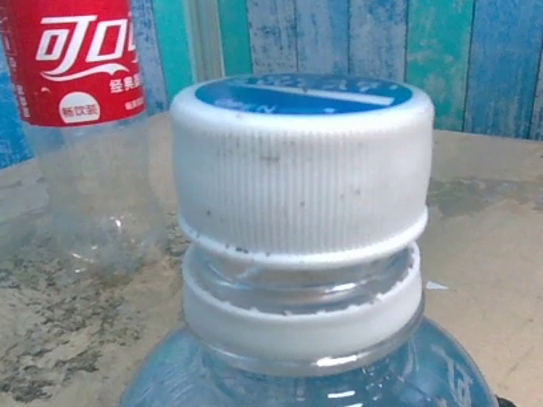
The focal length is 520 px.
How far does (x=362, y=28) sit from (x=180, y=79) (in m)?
0.283

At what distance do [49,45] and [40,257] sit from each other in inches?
6.59

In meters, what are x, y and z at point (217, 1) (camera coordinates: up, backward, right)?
(0.296, -0.800, -0.078)

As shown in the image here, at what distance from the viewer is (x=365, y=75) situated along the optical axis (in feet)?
2.352

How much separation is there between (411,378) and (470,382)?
1.4 cm

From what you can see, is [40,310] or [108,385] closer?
[108,385]

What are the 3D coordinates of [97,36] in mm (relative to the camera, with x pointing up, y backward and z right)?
(85, -281, -89)

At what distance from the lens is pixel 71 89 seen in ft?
0.929

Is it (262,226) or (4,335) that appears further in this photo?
(4,335)

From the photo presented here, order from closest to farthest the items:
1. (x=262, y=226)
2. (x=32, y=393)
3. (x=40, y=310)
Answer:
(x=262, y=226) → (x=32, y=393) → (x=40, y=310)

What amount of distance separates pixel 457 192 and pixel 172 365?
0.412 m

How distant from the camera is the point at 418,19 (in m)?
0.653

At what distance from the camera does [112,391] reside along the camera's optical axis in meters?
0.249

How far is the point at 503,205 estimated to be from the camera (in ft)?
1.366

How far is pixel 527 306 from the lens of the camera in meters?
0.288

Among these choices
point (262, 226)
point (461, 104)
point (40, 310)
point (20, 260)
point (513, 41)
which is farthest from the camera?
point (461, 104)

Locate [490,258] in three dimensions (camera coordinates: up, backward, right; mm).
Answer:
(-37, -341, 149)

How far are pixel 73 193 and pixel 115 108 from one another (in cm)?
6.1

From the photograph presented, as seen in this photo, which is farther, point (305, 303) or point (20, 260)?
point (20, 260)

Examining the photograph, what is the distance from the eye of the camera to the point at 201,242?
0.182 ft

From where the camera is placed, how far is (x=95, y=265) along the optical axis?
35.5 cm

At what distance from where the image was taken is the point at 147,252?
14.39 inches

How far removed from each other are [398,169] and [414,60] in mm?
672
